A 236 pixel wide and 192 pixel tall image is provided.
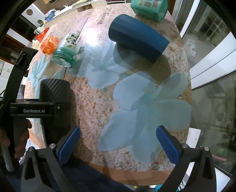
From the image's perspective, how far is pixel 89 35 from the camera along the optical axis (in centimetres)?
20.8

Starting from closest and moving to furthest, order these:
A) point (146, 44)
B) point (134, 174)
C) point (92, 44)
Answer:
point (146, 44) < point (134, 174) < point (92, 44)

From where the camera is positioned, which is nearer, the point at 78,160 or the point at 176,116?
the point at 176,116

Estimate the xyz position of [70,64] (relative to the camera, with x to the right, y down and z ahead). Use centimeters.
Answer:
(-11.4, -8.5, 18.3)

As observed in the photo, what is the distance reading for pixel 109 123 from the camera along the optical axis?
17.4cm

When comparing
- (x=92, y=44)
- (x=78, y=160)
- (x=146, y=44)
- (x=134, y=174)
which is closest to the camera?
(x=146, y=44)

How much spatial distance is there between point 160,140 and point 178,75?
146 mm

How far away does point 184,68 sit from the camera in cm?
15.8

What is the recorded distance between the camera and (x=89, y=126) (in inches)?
7.08

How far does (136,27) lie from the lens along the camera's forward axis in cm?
12.2

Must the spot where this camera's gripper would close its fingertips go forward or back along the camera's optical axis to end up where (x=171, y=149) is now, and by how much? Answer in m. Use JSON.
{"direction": "back", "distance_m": 0.065}

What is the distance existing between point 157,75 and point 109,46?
13.2 cm

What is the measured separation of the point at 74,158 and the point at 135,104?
7.94 inches

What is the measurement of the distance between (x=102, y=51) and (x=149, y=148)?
239 mm

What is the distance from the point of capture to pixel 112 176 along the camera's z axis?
16.0 centimetres

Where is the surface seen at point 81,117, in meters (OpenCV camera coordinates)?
(-0.082, 0.037, 0.185)

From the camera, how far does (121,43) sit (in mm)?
166

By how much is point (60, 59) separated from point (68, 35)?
6.3cm

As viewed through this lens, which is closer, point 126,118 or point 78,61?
point 126,118

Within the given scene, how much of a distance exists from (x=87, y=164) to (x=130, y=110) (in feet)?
0.553

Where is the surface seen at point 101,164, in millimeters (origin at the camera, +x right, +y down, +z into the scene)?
(-40, 147, 167)

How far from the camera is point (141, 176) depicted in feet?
0.490

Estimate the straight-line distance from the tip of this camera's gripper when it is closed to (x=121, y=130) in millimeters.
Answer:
46

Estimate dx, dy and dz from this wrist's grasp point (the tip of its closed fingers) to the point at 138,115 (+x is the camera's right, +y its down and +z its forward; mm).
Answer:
(37, -8, 38)

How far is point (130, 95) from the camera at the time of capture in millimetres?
173

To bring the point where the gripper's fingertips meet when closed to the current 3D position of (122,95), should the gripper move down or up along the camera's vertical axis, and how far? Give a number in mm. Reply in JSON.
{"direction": "up", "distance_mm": 47}

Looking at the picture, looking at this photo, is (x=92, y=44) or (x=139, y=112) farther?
(x=92, y=44)
